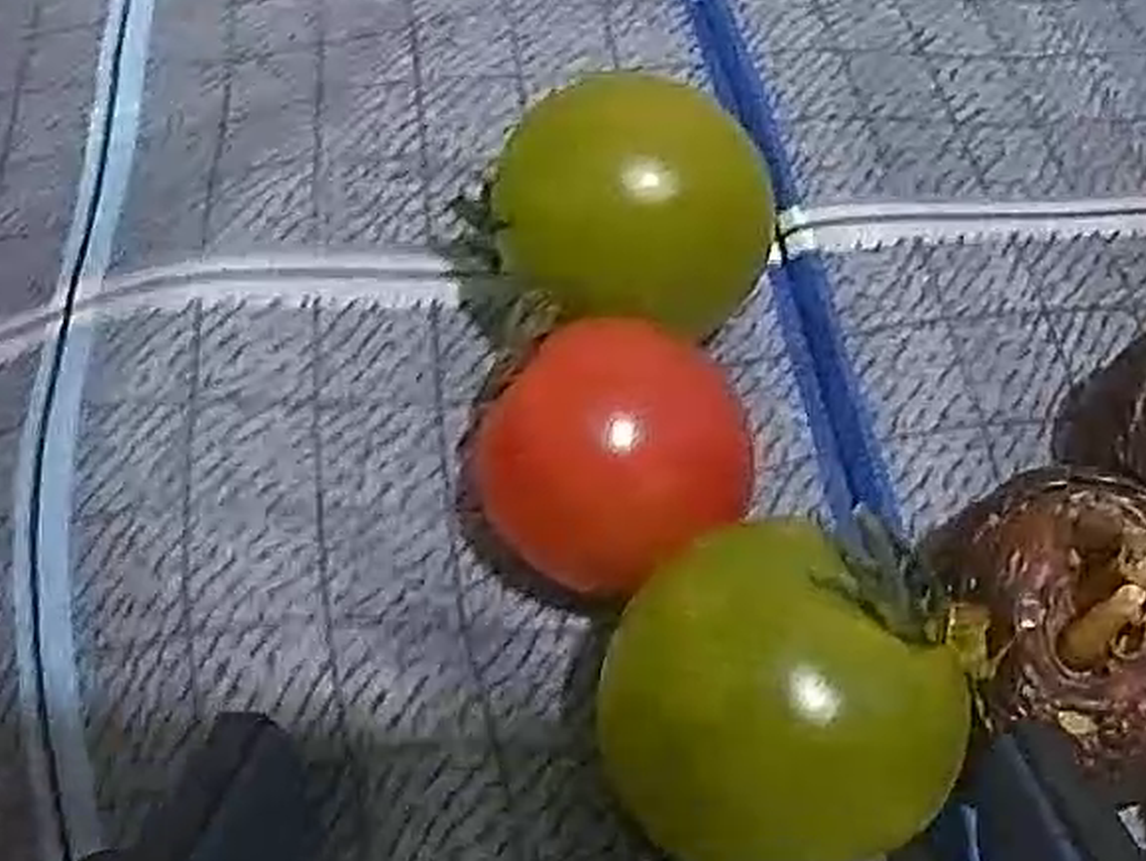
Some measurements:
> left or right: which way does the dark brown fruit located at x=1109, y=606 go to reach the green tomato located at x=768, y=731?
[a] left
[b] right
a
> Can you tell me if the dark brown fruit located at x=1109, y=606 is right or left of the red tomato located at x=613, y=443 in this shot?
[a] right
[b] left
a
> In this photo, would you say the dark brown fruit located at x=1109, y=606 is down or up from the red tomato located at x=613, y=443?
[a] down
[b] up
a
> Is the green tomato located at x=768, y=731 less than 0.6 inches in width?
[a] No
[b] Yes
a
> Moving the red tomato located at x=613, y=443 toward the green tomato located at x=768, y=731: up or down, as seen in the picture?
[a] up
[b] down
b
